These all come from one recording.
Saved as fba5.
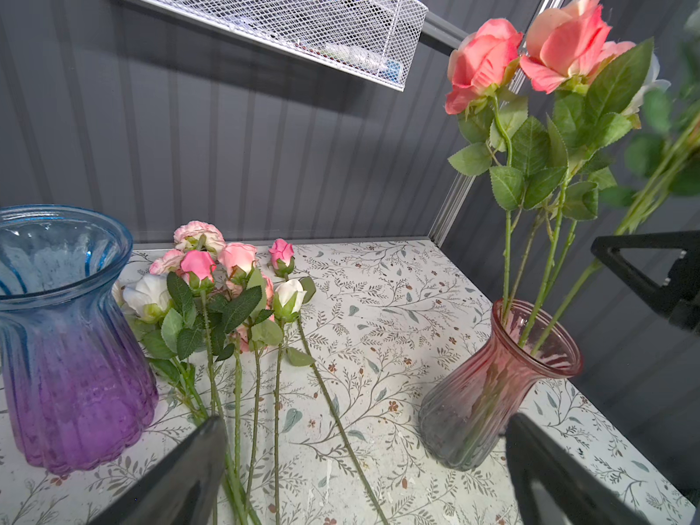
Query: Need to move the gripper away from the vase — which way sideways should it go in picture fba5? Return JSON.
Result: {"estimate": "right"}
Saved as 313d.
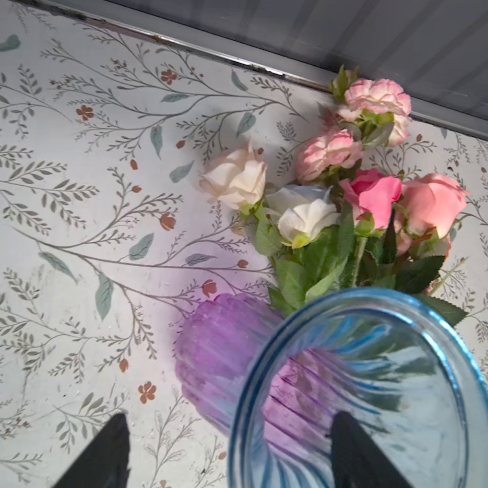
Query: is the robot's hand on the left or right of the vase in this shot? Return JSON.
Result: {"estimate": "left"}
